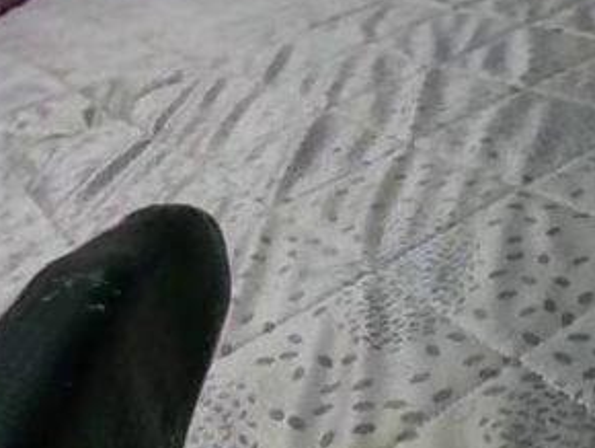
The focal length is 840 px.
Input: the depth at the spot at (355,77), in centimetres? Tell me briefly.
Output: 64.2 cm.
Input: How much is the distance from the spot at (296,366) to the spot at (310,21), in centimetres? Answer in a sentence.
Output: It comes to 50.1 cm.
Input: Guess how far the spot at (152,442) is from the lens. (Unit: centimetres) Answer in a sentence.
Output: I'd say 8.4 cm.
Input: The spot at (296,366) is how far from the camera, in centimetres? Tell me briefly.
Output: Depth: 36.1 cm.
